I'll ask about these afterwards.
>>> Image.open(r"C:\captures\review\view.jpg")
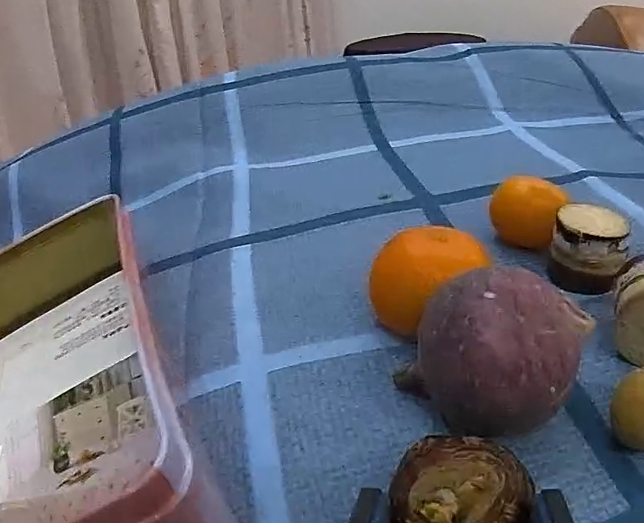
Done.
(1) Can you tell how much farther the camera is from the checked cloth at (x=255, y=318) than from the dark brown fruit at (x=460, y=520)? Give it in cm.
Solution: 11.5 cm
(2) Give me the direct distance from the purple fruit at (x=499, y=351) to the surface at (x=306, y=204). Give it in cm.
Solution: 19.6 cm
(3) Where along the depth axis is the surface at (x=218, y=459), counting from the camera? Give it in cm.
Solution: 15.6 cm
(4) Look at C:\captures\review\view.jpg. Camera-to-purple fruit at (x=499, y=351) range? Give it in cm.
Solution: 12.1 cm
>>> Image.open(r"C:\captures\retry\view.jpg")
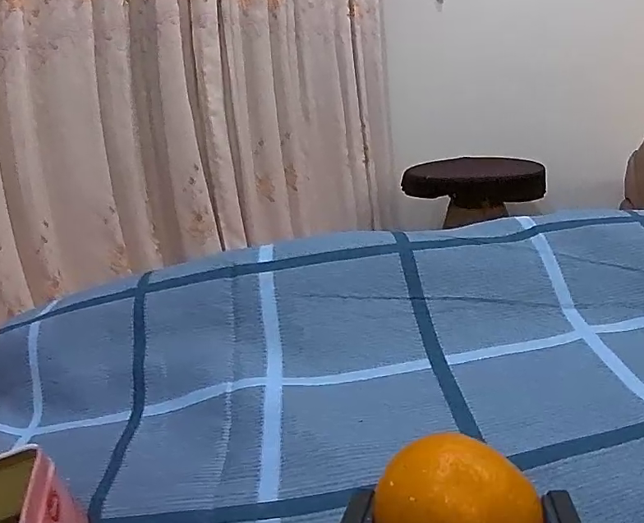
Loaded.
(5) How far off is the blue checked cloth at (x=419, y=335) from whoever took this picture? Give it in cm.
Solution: 33.2 cm
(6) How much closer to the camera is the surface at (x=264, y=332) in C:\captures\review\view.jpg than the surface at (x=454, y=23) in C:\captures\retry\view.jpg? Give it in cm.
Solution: 211.2 cm
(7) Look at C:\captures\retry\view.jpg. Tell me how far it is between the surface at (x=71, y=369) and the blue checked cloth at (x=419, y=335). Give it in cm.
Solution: 26.8 cm
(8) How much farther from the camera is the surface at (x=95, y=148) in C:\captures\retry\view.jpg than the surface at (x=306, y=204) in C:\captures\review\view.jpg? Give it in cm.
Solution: 84.6 cm
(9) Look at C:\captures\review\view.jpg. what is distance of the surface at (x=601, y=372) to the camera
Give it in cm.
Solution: 15.5 cm
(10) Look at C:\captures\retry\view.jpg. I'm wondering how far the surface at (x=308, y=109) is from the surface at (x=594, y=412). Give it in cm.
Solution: 196.7 cm
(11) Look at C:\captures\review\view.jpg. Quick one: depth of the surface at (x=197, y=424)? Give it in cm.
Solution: 17.1 cm
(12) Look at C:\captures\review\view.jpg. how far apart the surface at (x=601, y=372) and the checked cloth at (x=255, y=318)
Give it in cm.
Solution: 14.1 cm
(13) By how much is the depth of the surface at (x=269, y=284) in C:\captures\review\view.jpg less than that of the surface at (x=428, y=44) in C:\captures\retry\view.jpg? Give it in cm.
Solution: 216.6 cm
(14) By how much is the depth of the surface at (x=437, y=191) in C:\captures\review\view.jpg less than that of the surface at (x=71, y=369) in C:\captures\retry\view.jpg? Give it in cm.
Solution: 6.3 cm
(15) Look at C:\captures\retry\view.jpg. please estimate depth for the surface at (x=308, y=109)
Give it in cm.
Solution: 205.1 cm
